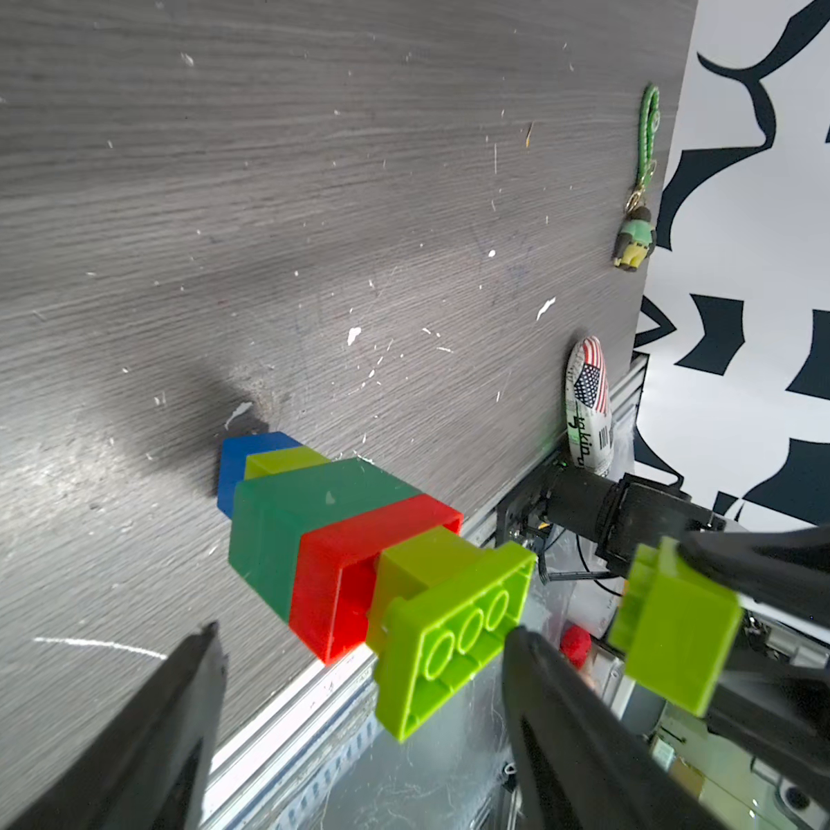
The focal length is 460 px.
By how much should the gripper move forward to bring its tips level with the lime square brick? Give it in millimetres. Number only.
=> 19
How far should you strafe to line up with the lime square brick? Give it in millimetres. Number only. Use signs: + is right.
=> 84
